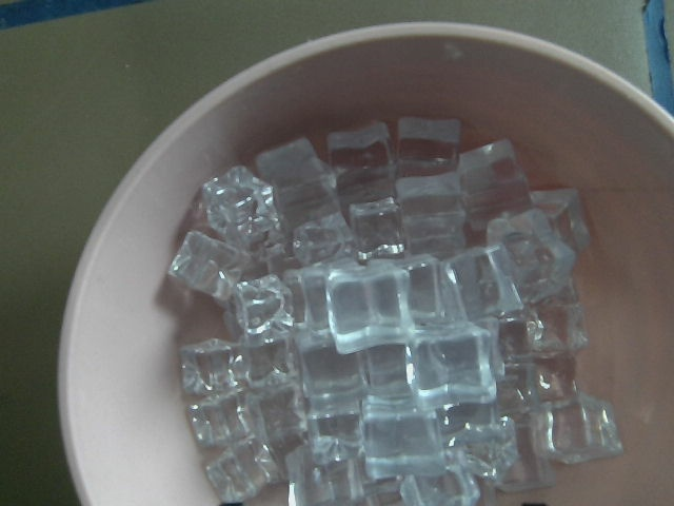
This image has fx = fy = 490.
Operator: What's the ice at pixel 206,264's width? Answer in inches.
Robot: 0.9 in
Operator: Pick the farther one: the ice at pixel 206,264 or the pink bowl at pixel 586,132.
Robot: The ice
